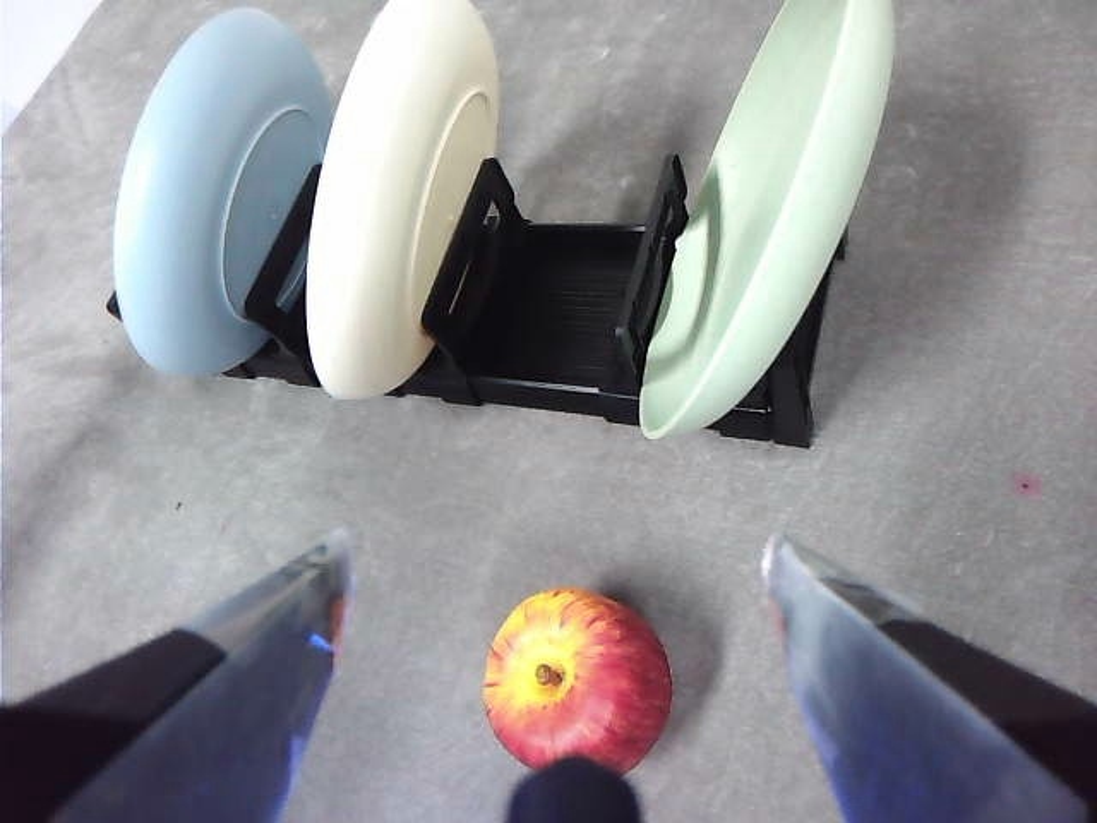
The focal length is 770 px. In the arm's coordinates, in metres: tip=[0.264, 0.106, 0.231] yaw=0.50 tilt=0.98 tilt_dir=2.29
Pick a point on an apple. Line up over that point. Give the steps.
Apple: at (580, 679)
Where the gripper would land: (724, 757)
Error right in the picture ≈ -0.041 m
Error up in the picture ≈ 0.018 m
Picture right, in the arm's axes = (cos(yaw), sin(yaw)) = (cos(0.50), sin(0.50)) = (0.878, 0.479)
Picture up, in the arm's axes = (-sin(yaw), cos(yaw)) = (-0.479, 0.878)
Move = error right × picture right + error up × picture up = -0.041 × (0.878, 0.479) + 0.018 × (-0.479, 0.878) = (-0.045, -0.004) m
Target = tip + move = (0.264, 0.106) + (-0.045, -0.004) = (0.219, 0.102) m
Length of the move = √((-0.045)² + (-0.004)²) = 0.045 m
Lined up already (within 0.02 m)? 0.045 ≥ 0.02, so no
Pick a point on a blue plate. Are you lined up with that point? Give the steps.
Blue plate: at (204, 189)
Where the gripper would land: (724, 757)
Error right in the picture ≈ -0.191 m
Error up in the picture ≈ 0.223 m
Picture right, in the arm's axes = (cos(yaw), sin(yaw)) = (cos(0.50), sin(0.50)) = (0.878, 0.479)
Picture up, in the arm's axes = (-sin(yaw), cos(yaw)) = (-0.479, 0.878)
Move = error right × picture right + error up × picture up = -0.191 × (0.878, 0.479) + 0.223 × (-0.479, 0.878) = (-0.275, 0.104) m
Target = tip + move = (0.264, 0.106) + (-0.275, 0.104) = (-0.011, 0.210) m
Length of the move = √((-0.275)² + 0.104²) = 0.294 m
Lined up (within 0.02 m)? 0.294 ≥ 0.02, so no
